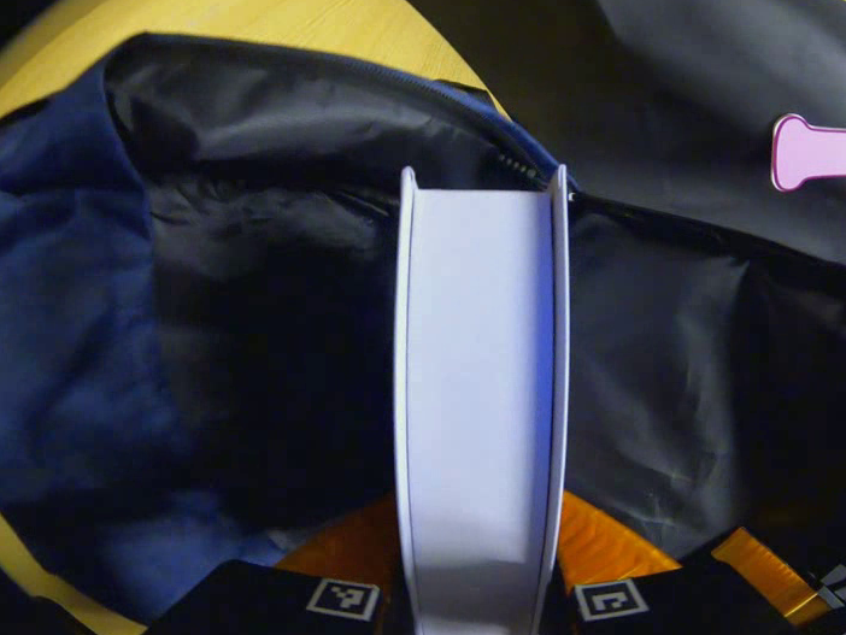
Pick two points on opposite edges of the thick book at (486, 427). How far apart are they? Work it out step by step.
True size ≈ 4.2 cm
Endpoints: (395, 427), (564, 427)
Size in pixels = 564 − 395 = 169 px
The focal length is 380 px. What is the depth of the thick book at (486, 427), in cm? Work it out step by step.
Depth = focal length × true size / size in pixels = 380 × 4.2 / 169 = 9.4 cm
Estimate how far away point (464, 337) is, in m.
0.092
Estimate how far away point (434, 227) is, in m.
0.093
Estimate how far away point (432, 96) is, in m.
0.114
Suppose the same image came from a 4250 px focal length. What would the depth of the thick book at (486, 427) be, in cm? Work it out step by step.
Depth = focal length × true size / size in pixels = 4250 × 4.2 / 169 = 105.6 cm
